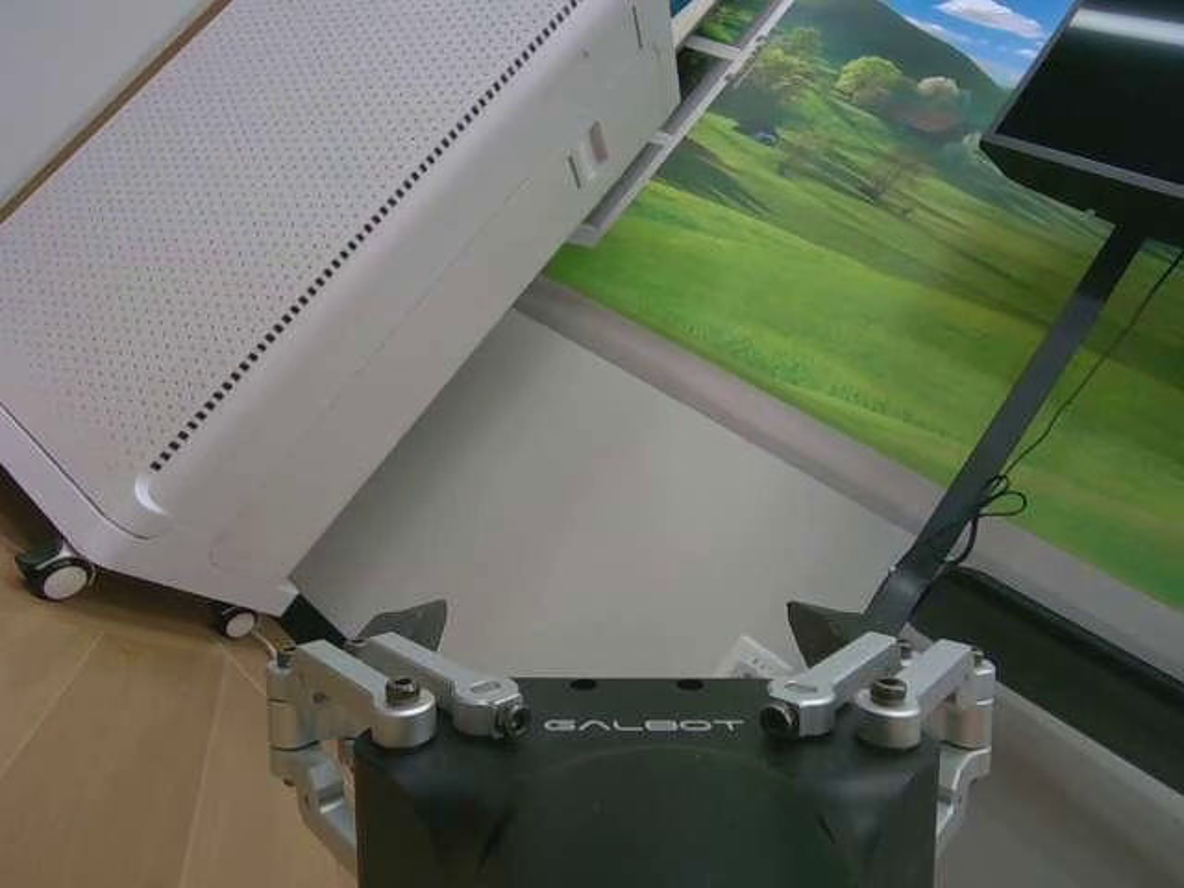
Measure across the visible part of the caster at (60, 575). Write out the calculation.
True size ≈ 6.0 cm
Edge pixels: (45, 545), (71, 597)
Size in pixels = √((71 − 45)² + (597 − 545)²) = 58 px
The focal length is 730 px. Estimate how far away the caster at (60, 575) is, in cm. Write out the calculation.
Distance = focal length × true size / size in pixels = 730 × 6.0 / 58 = 75.5 cm
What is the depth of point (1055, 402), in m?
1.05
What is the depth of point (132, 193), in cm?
94.2
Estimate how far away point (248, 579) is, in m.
0.93
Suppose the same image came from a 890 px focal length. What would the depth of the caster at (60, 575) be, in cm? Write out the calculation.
Distance = focal length × true size / size in pixels = 890 × 6.0 / 58 = 92.1 cm
